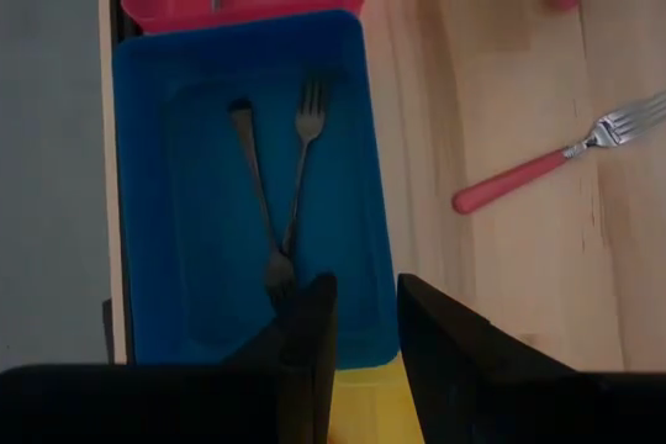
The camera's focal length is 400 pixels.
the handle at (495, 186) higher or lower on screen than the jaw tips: higher
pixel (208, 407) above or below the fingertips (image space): below
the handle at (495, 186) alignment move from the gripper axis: right 11.7 centimeters, down 2.7 centimeters
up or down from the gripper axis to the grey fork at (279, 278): down
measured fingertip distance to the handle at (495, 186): 25.6 centimeters
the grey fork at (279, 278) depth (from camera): 33.3 centimeters
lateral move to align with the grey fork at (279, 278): left 6.2 centimeters
